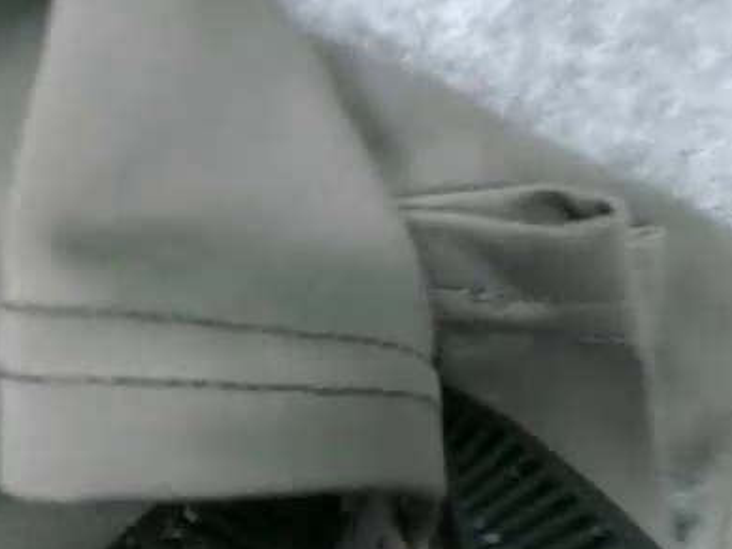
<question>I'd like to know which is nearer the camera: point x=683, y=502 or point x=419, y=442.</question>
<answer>point x=419, y=442</answer>
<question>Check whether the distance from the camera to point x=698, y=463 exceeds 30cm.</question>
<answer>no</answer>
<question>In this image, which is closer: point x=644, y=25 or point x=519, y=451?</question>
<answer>point x=519, y=451</answer>
